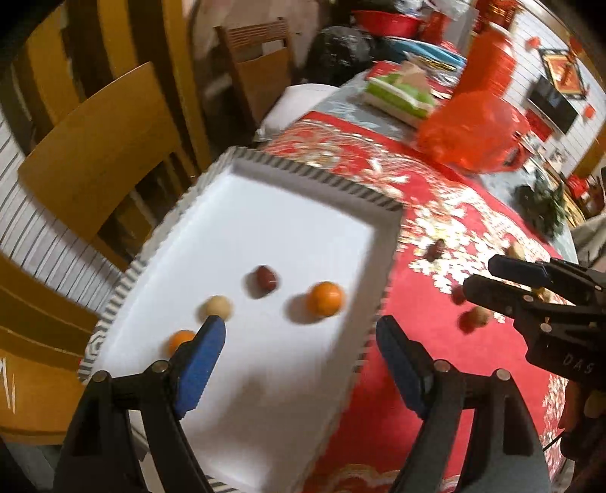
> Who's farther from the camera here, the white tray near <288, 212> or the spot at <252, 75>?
The spot at <252, 75> is farther.
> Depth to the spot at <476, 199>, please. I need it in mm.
318 millimetres or so.
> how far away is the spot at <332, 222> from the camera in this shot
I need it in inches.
The camera is 10.3 inches from the spot at <332, 222>.
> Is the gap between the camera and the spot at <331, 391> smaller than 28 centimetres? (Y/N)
Y
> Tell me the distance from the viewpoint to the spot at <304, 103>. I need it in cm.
Somewhere near 68.5 centimetres.
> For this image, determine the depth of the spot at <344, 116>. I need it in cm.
Looks like 40.6 centimetres.
